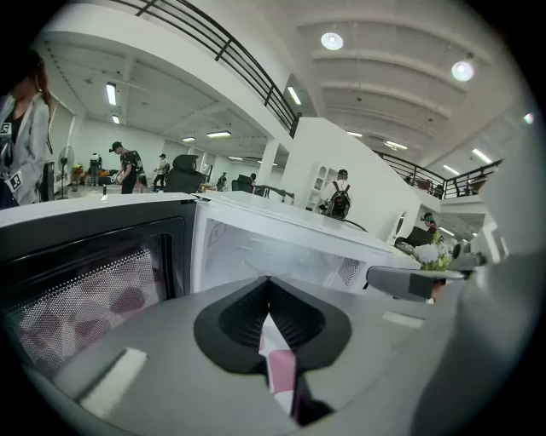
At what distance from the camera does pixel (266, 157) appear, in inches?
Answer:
approx. 115.1 inches
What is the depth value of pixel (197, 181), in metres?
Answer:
approx. 0.917 metres
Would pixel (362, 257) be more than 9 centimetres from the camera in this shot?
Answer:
yep
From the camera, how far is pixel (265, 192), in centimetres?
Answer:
approx. 250.4 centimetres
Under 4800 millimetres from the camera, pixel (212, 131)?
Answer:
yep
